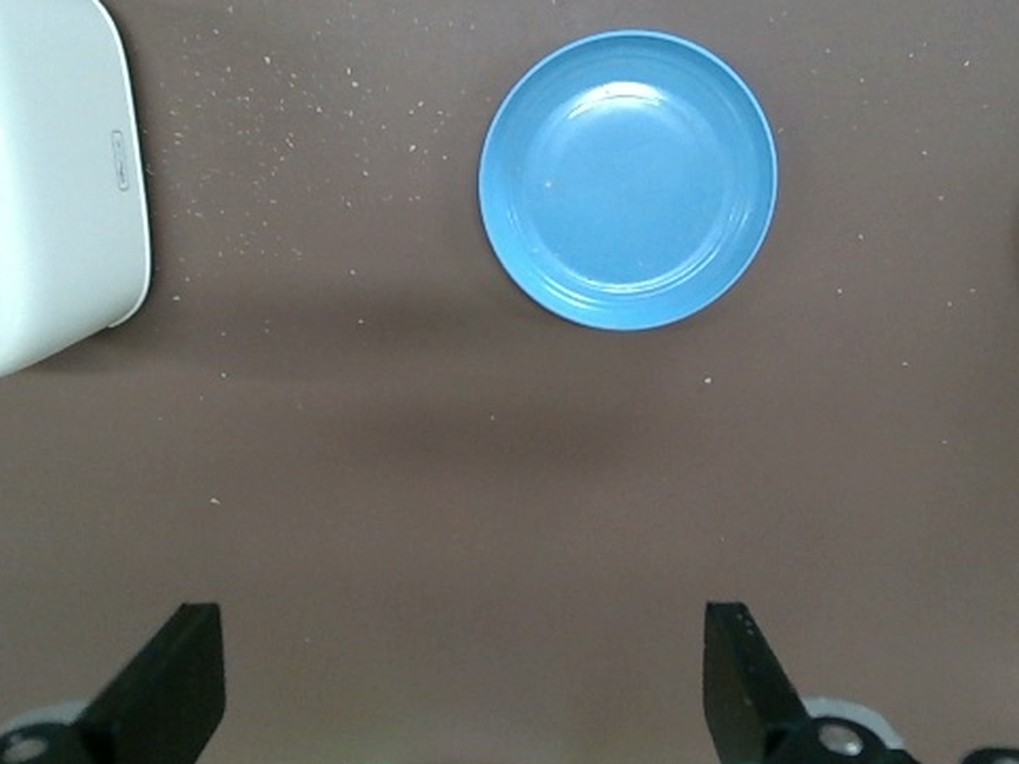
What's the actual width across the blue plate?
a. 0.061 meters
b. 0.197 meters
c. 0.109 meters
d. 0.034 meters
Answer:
b
